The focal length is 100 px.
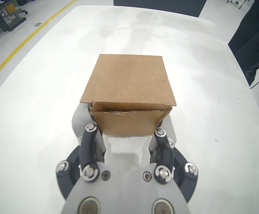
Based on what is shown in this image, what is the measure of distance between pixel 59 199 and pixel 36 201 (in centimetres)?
3.5

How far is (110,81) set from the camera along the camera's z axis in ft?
0.31

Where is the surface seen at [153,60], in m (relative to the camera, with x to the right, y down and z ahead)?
(0.032, -0.056, 0.113)

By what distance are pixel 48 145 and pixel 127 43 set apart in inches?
11.61

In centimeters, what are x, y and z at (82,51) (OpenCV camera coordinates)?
(-11.4, -14.9, 24.7)

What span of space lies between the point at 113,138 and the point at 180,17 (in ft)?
1.67

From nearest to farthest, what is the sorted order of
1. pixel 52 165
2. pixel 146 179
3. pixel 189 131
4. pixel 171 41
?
pixel 146 179, pixel 52 165, pixel 189 131, pixel 171 41

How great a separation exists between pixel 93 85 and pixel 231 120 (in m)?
0.25

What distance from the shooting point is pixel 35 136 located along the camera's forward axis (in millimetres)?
154

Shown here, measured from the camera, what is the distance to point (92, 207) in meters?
0.05

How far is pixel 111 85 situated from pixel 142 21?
368mm

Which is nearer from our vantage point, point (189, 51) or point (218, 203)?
point (218, 203)

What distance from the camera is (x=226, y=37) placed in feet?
5.36

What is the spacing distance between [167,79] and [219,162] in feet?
0.53

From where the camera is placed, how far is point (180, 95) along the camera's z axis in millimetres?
194

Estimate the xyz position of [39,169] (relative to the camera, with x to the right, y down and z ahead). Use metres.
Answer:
(-0.131, 0.091, 0.134)

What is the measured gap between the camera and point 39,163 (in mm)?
137

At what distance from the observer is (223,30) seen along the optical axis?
69.57 inches

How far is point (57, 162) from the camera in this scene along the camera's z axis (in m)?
0.14

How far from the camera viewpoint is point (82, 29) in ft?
0.96

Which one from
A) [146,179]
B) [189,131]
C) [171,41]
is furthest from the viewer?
[171,41]

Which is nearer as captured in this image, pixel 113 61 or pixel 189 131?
pixel 113 61

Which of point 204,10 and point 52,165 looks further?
point 204,10
